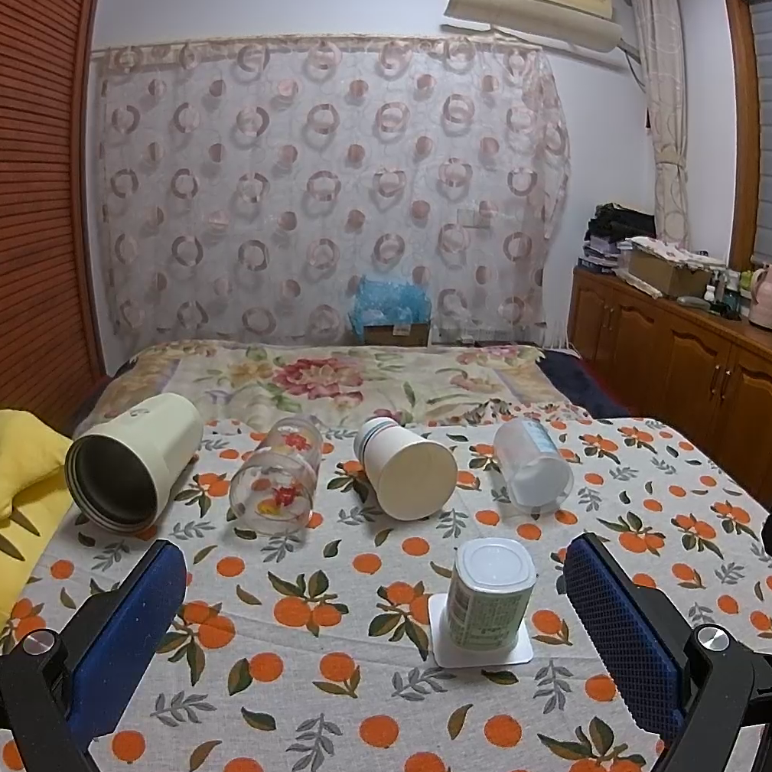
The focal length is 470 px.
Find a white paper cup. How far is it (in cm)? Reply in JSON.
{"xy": [407, 468], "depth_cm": 36.1}
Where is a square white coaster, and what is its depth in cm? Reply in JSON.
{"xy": [480, 654], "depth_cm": 25.6}
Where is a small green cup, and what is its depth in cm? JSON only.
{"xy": [493, 593], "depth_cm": 23.1}
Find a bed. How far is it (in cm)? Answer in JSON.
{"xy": [376, 731], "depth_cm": 21.0}
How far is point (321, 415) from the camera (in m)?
1.156
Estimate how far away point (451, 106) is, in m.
1.874
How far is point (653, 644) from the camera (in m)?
0.066
